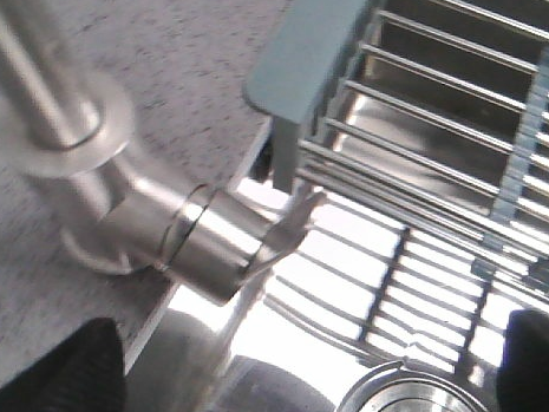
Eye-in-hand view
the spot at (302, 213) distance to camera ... 21.5 cm
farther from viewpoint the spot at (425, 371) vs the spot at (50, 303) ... The spot at (425, 371)
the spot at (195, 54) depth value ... 31.7 cm
